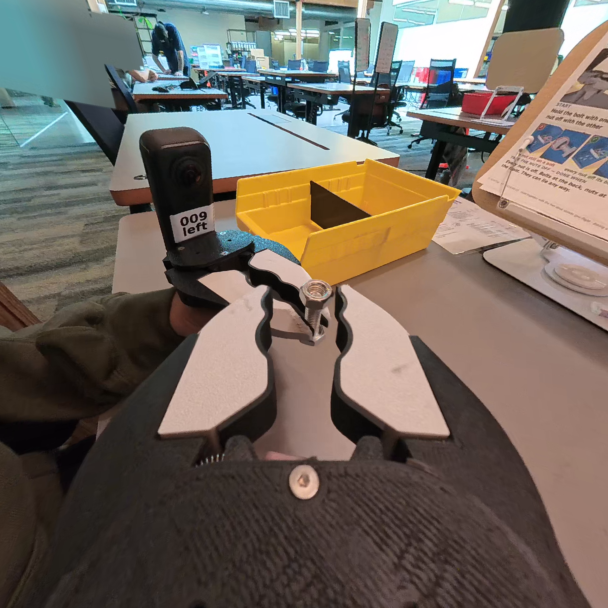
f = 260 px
The wooden document stand @ 493,182 is how far from the camera? Roughly is fine.

36 centimeters.

Checking: how far is the bolt @ 312,317 from my camera right now? Roughly is fine.

15 centimeters.

What's the range from the camera to the yellow divided bin @ 345,240? Roughly is fine.

32 centimeters.

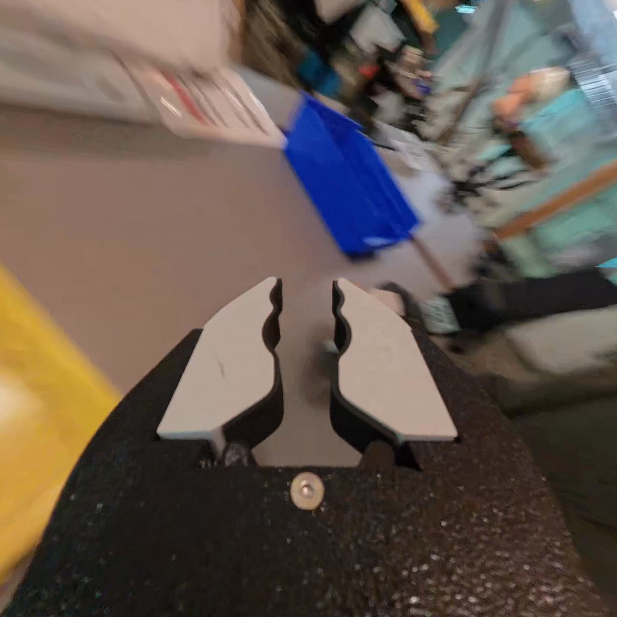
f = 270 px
The blue bin @ 345,190 is how far from the camera? Roughly is fine.

48 centimeters.

Checking: how far is the table @ 142,225 from my camera right now? Roughly is fine.

29 centimeters.

What's the range from the camera to the yellow bin @ 20,383? Roughly is fine.

18 centimeters.

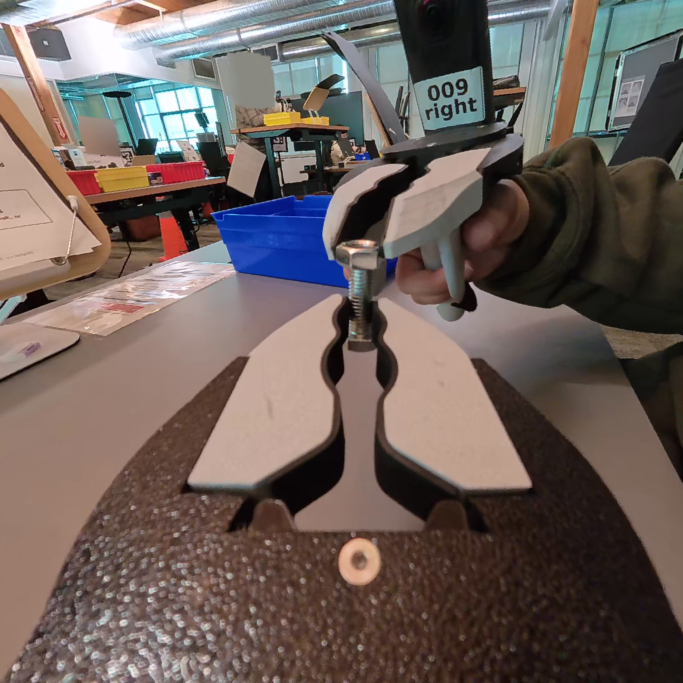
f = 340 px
The spot at pixel 518,306 is how far from the camera? Roughly is fine.

39 centimeters.

Checking: how far is the olive sleeve @ 614,239 from my camera right now? Roughly is fine.

21 centimeters.

What's the range from the camera to the silver bolt @ 359,301? Roughly is fine.

13 centimeters.

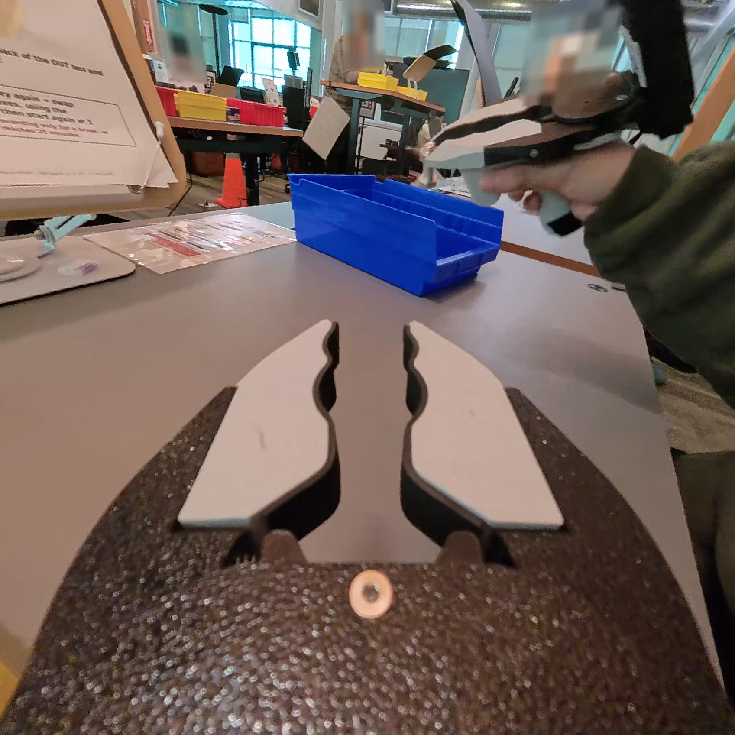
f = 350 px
The laminated sheet @ 191,240 is how far from the camera? Roughly is fine.

53 centimeters.

Checking: how far is the spot at pixel 83,74 from my camera right now? Roughly is fine.

31 centimeters.

What's the range from the camera to the spot at pixel 313,252? Roughly is fine.

56 centimeters.

